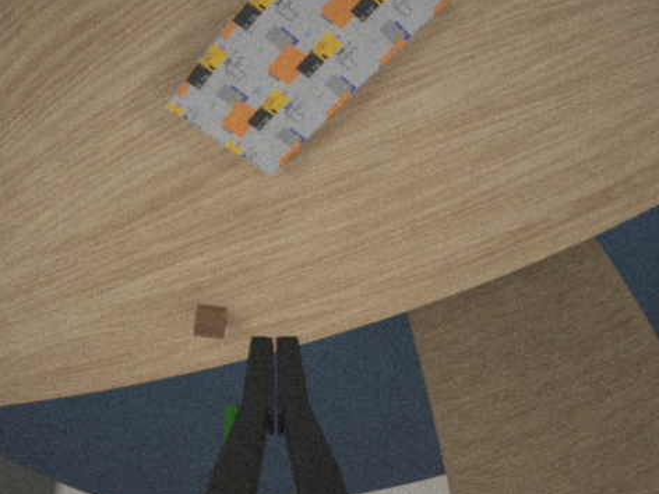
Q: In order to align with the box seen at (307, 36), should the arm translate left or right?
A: right
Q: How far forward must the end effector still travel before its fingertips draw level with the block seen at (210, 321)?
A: 213 millimetres
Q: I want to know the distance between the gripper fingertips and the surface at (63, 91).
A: 284 millimetres
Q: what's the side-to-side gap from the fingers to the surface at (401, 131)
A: 106 millimetres right
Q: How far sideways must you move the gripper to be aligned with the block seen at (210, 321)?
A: 73 millimetres left
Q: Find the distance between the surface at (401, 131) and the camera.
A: 329 millimetres
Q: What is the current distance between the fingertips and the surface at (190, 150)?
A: 248 millimetres
